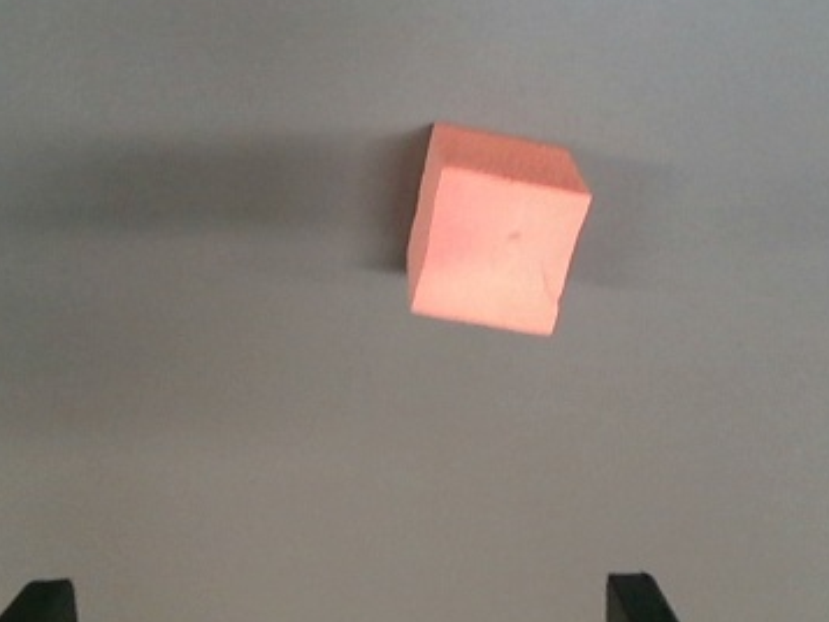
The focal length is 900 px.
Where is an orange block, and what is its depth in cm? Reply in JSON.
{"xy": [495, 228], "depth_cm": 35.0}
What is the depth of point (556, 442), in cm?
45.9
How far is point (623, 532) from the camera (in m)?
0.483
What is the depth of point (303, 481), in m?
0.469
